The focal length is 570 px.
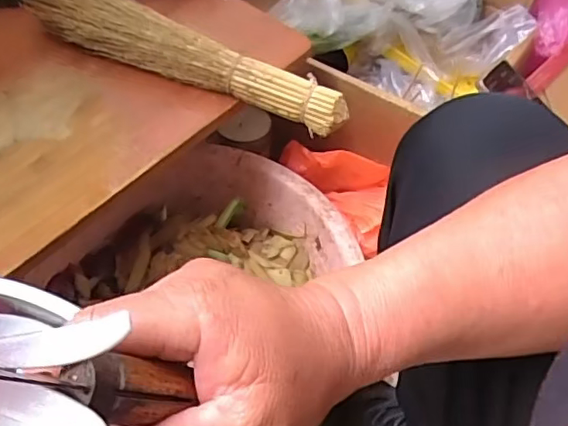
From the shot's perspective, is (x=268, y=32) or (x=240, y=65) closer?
(x=240, y=65)

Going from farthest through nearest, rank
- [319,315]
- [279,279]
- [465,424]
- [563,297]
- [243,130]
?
[243,130]
[279,279]
[465,424]
[563,297]
[319,315]

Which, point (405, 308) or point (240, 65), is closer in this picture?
point (405, 308)

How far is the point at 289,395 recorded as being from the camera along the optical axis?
0.21 metres

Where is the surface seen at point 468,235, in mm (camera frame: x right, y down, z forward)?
(90, 11, 279)

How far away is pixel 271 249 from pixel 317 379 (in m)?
0.48

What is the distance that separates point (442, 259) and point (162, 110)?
400 millimetres

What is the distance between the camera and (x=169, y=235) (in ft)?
2.29

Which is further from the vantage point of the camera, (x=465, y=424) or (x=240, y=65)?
(x=240, y=65)

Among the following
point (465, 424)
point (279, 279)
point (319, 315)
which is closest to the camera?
point (319, 315)

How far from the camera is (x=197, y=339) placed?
20.8 centimetres

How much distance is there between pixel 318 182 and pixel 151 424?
1.887 feet

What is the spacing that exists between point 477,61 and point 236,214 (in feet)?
1.48

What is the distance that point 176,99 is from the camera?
598 mm

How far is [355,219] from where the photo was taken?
675 millimetres

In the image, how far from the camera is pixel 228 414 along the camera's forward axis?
0.21 m

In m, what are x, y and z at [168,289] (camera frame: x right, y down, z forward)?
(-0.045, 0.030, 0.217)

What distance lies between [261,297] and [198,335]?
0.101ft

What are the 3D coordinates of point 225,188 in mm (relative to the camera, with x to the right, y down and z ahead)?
(-76, -31, 730)

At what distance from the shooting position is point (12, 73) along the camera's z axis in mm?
577

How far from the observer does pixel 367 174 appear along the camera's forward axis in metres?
0.75

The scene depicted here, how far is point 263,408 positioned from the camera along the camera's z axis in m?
0.21

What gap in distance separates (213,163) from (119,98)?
167 mm
